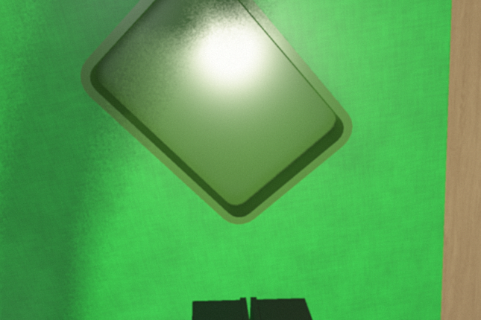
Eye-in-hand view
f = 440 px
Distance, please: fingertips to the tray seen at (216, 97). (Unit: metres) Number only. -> 0.292
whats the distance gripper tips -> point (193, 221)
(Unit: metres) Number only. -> 0.326
